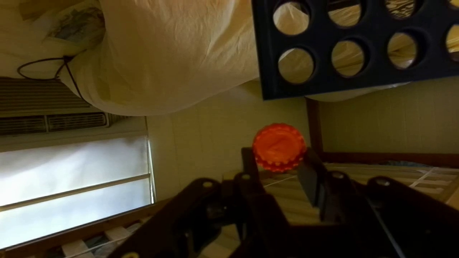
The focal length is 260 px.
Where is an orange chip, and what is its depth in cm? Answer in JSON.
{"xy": [279, 147], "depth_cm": 16.1}
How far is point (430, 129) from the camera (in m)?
1.48
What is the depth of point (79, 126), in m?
1.14
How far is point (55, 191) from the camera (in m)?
1.08
